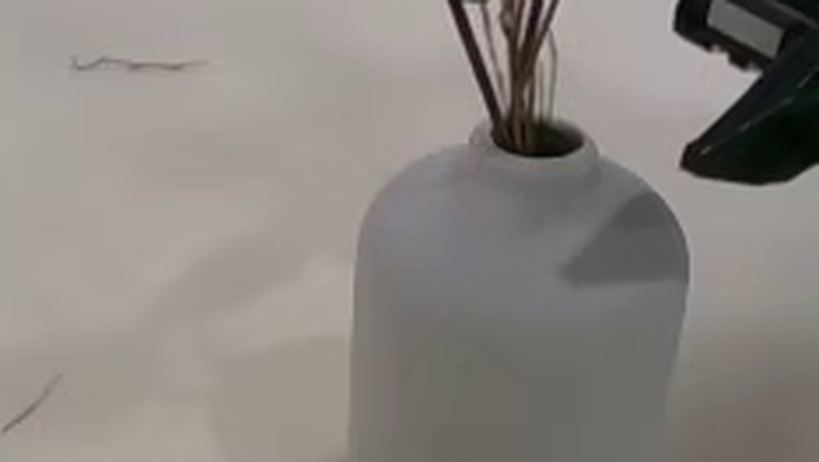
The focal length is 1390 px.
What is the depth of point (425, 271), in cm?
27.2
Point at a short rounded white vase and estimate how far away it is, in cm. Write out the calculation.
Position in the image: (523, 281)
Opposite edges: (355, 346), (673, 365)
Size in pixels = sqrt((673 - 355)**2 + (365 - 346)**2) = 319 px
Real size ~ 6.7 cm
Distance = focal length * real size / size in pixels = 1390 * 6.7 / 319 = 29.2 cm
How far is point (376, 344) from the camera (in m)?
0.287
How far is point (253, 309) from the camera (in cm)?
40.2
